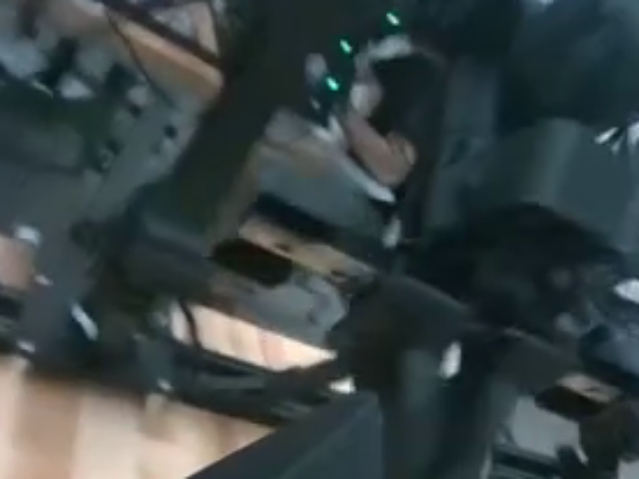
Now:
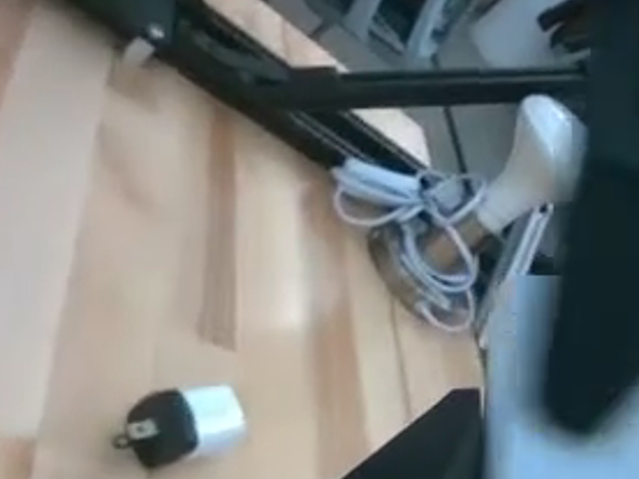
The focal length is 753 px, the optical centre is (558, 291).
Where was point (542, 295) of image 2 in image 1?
moved
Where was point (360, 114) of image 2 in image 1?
[330, 384]
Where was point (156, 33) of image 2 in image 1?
[165, 386]
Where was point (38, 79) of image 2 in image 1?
[92, 447]
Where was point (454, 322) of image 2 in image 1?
out of view
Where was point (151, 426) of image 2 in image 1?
out of view
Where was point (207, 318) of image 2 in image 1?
out of view
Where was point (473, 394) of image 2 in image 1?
on the gripper
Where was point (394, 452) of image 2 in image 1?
on the gripper
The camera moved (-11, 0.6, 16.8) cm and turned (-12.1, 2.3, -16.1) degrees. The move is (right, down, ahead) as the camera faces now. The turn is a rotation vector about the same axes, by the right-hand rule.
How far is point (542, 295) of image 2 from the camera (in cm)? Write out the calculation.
Same point in image 1: it moved, so can't triangulate
Depth ≈ 10.4 cm
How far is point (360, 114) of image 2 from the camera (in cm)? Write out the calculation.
Same point in image 1: (330, 384)
Lens distortion: small
Without the rotation = (330, 384) rotated by (12.1, -2.3, 16.1) degrees = (301, 154)
Parallax in x = 301 - 360 = -59 px
Pixels from centre = 301 - 558 = -257 px
Depth = (focal length · move right - pixels from centre · move ahead) / parallax = (753 · (-11) - (-257) · 16.8) / (-59) = (-8283 - (-4317.6)) / (-59) = -3965.4 / (-59) = 67.2 cm
